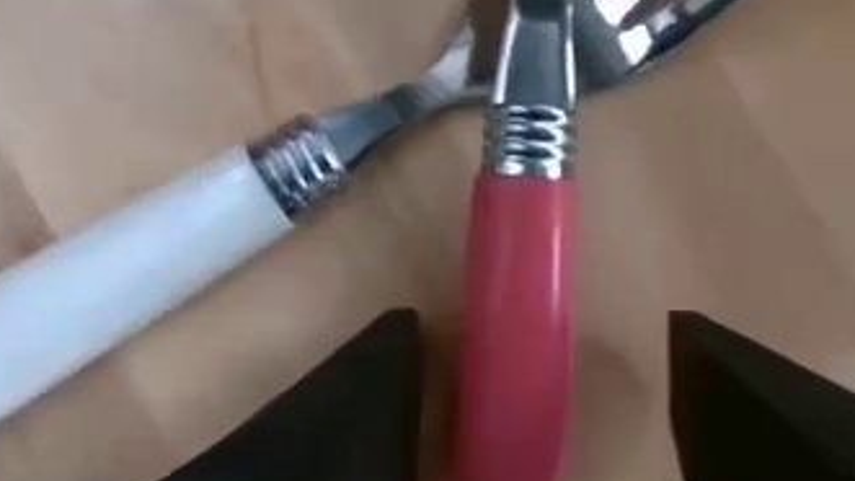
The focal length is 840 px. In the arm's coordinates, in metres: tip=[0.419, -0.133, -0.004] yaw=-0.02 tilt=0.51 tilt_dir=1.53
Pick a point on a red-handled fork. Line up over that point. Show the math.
Red-handled fork: at (517, 285)
Going straight down, the gripper lands at: (556, 339)
Offset right in the image ~ -0.006 m
Offset up in the image ~ 0.007 m
Image right, in the arm's axes = (cos(yaw), sin(yaw)) = (cos(-0.02), sin(-0.02)) = (1.000, -0.020)
Image up, in the arm's axes = (-sin(yaw), cos(yaw)) = (0.020, 1.000)
Move = offset right * image right + offset up * image up = -0.006 * (1.000, -0.020) + 0.007 * (0.020, 1.000) = (-0.006, 0.007) m
Target = tip + move = (0.419, -0.133) + (-0.006, 0.007) = (0.413, -0.126) m
Length of the move = sqrt((-0.006)**2 + 0.007**2) = 0.009 m
Lined up before the move (within 0.02 m)? 0.009 < 0.02, so yes
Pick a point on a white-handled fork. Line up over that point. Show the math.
White-handled fork: at (24, 340)
Going straight down, the gripper lands at: (556, 339)
Offset right in the image ~ -0.065 m
Offset up in the image ~ 0.000 m
Image right, in the arm's axes = (cos(yaw), sin(yaw)) = (cos(-0.02), sin(-0.02)) = (1.000, -0.020)
Image up, in the arm's axes = (-sin(yaw), cos(yaw)) = (0.020, 1.000)
Move = offset right * image right + offset up * image up = -0.065 * (1.000, -0.020) + 0.000 * (0.020, 1.000) = (-0.065, 0.001) m
Target = tip + move = (0.419, -0.133) + (-0.065, 0.001) = (0.354, -0.132) m
Length of the move = sqrt((-0.065)**2 + 0.001**2) = 0.065 m
Lined up before the move (within 0.02 m)? 0.065 >= 0.02, so no
